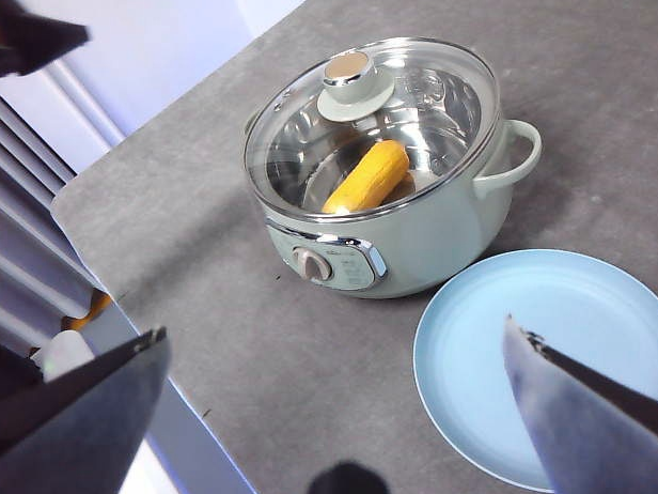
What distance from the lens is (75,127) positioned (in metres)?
1.424

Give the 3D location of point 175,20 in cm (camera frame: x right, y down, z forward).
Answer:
(-42.0, -62.0, 133.8)

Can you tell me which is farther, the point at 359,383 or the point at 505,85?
the point at 505,85

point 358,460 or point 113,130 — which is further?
point 113,130

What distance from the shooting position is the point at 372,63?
15.45 inches

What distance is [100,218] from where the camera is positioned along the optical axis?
2.365 feet

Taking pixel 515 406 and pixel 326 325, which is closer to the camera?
pixel 515 406

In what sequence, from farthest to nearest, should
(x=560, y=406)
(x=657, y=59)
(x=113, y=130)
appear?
(x=113, y=130) → (x=657, y=59) → (x=560, y=406)

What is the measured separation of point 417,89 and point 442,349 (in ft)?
0.834

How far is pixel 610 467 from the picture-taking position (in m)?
0.090

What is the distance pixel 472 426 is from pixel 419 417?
44 mm

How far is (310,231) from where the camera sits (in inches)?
15.57

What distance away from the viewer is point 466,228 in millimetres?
400

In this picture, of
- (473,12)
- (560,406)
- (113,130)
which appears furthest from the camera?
(113,130)

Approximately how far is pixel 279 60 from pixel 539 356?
815 mm

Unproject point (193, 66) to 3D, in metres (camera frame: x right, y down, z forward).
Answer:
(-0.398, -0.531, 1.436)

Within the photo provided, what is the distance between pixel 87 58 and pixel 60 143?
0.274m

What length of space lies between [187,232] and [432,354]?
37.1 cm

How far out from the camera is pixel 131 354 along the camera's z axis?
10.9 cm

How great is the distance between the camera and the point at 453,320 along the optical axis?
16.76 inches

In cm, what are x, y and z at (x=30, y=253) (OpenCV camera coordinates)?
(-95.9, 2.2, 158.0)

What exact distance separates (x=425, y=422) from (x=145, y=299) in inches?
14.37

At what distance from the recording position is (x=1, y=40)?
1.103ft
